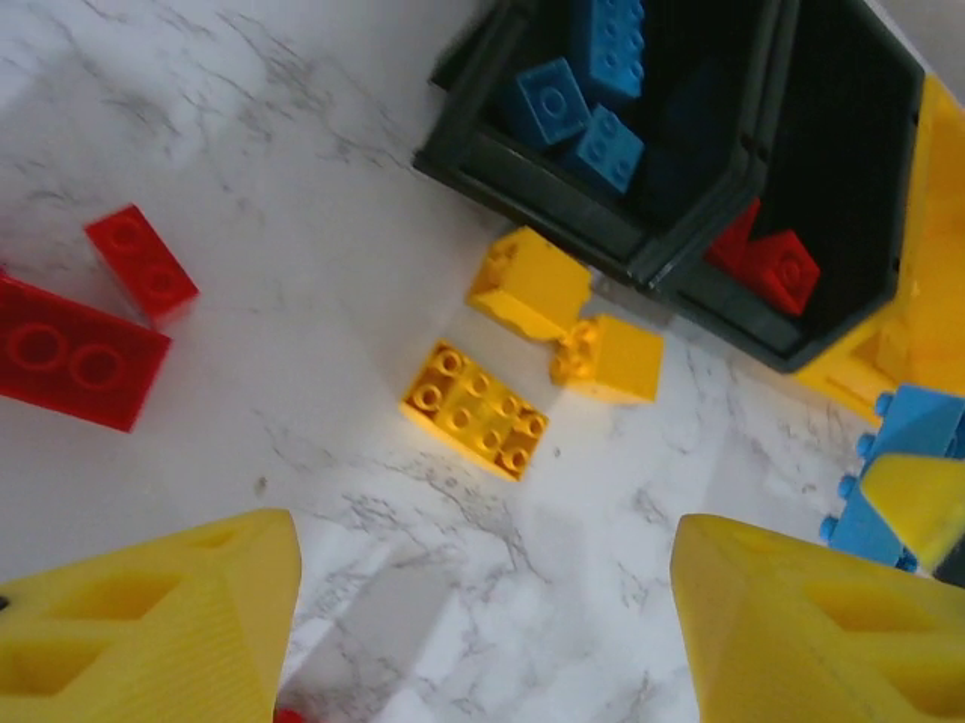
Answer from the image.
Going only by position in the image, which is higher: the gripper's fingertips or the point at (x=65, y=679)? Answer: In the image, the gripper's fingertips appear higher than the point at (x=65, y=679).
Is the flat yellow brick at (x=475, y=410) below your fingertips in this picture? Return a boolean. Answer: False.
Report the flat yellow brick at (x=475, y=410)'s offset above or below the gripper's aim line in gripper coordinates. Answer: In the end effector's frame, the vertical correction needed to align with the flat yellow brick at (x=475, y=410) is 6.5 cm down.
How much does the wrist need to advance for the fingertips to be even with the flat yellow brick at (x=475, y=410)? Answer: The along-axis distance from the fingertips to the flat yellow brick at (x=475, y=410) works out to 13.2 cm.
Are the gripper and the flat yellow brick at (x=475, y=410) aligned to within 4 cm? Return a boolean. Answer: false
